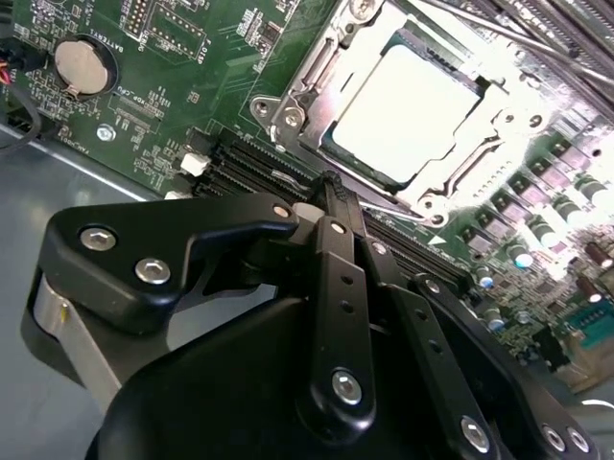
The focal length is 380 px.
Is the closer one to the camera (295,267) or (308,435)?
(308,435)

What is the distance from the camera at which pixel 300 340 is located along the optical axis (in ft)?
0.259

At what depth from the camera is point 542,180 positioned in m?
0.158

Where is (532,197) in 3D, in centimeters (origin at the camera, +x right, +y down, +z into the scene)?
(9.7, -1.2, 16.2)

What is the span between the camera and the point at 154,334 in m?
0.075

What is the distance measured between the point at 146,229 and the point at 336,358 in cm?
4.9

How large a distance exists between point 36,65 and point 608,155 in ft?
0.770

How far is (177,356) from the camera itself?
0.065 m

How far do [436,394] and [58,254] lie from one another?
0.075 m

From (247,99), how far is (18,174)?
107mm

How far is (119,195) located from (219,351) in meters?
0.128

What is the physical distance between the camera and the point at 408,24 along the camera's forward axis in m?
0.131

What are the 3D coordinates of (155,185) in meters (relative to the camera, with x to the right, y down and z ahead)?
(-0.071, -0.020, 0.179)

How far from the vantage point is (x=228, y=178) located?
0.169 m

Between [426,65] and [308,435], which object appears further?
[426,65]

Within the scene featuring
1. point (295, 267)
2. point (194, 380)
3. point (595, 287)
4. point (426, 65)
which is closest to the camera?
point (194, 380)

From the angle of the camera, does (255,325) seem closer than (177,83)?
Yes

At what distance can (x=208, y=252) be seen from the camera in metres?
0.095

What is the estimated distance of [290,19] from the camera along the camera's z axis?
137 mm

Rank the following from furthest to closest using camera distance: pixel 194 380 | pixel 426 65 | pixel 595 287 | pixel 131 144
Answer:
pixel 595 287
pixel 131 144
pixel 426 65
pixel 194 380

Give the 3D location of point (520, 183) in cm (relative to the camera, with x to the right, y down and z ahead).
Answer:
(9.4, -1.9, 16.5)

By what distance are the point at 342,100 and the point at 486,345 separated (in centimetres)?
9.8

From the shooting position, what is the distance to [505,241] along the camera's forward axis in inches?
7.23
